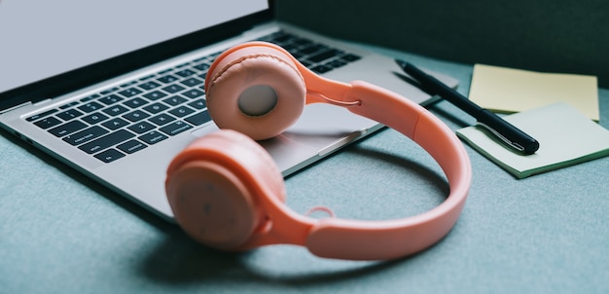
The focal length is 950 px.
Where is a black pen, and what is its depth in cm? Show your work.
Pixel: (475, 111)
Edge pixels: (396, 60), (536, 150)
Span in the image = sqrt((536 - 396)^2 + (150 - 60)^2) = 166 px
Actual span ≈ 12.3 cm
Depth = focal length * actual span / span in the image = 950 * 12.3 / 166 = 70.4 cm
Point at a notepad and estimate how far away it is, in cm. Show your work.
Pixel: (531, 90)
Edge pixels: (471, 86), (597, 94)
Span in the image = sqrt((597 - 471)^2 + (94 - 86)^2) = 126 px
Actual span ≈ 10.5 cm
Depth = focal length * actual span / span in the image = 950 * 10.5 / 126 = 79.2 cm
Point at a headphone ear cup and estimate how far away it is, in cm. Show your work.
Pixel: (222, 189)
Edge pixels: (199, 240), (244, 135)
Span in the image = sqrt((244 - 199)^2 + (240 - 135)^2) = 114 px
Actual span ≈ 6.5 cm
Depth = focal length * actual span / span in the image = 950 * 6.5 / 114 = 54.2 cm
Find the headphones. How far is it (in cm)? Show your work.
Pixel: (253, 182)
Edge pixels: (186, 147), (466, 191)
Span in the image = sqrt((466 - 186)^2 + (191 - 147)^2) = 283 px
Actual span ≈ 16.5 cm
Depth = focal length * actual span / span in the image = 950 * 16.5 / 283 = 55.4 cm
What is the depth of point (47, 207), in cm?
61.7
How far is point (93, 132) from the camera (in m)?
0.677
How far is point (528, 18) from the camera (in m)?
0.820
